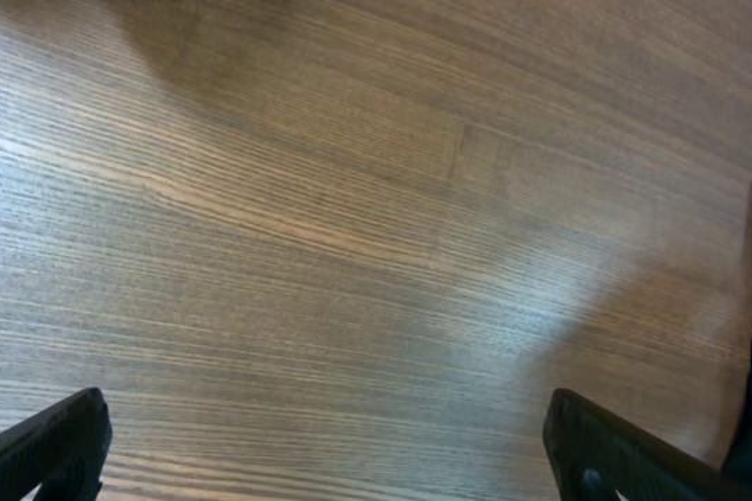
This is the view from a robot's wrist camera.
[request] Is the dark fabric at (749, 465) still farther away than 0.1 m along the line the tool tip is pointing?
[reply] yep
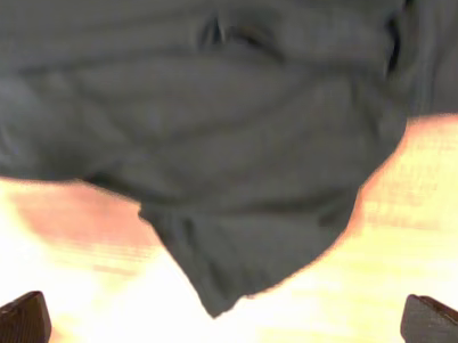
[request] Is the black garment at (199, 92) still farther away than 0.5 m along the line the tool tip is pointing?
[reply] nope
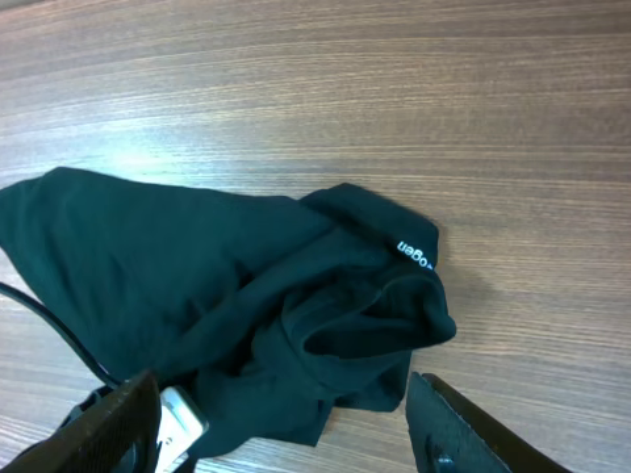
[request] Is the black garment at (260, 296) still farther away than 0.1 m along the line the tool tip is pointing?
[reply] yep
